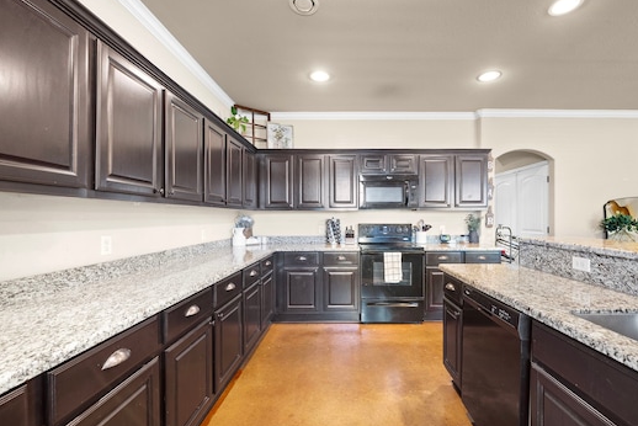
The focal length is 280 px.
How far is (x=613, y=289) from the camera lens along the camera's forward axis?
1.30 m

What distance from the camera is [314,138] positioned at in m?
4.12

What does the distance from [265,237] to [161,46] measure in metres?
2.45

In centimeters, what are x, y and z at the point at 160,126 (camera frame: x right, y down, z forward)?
(-94, -53, 182)

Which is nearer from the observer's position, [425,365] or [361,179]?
[425,365]

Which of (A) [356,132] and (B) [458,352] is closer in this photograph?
(B) [458,352]

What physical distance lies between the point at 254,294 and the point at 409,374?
1501 mm

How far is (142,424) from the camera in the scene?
1.28m

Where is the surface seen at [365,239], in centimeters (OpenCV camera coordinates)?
(65, 35, 380)

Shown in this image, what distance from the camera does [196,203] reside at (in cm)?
224

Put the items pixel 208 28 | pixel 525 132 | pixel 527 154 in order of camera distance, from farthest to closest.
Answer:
pixel 527 154
pixel 525 132
pixel 208 28

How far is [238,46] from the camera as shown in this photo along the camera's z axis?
8.12 ft

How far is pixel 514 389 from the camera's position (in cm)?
120

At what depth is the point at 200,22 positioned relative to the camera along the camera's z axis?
7.20 feet

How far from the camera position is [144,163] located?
1.67 metres

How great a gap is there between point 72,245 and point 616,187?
19.2 ft

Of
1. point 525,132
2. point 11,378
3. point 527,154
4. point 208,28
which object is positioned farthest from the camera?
point 527,154

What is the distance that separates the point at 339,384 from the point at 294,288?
1362 millimetres

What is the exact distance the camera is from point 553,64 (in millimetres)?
2485

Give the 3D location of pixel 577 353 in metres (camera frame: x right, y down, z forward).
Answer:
(0.88, 0.48, 0.88)

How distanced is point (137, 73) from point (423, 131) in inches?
136

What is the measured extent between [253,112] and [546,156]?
4.18m
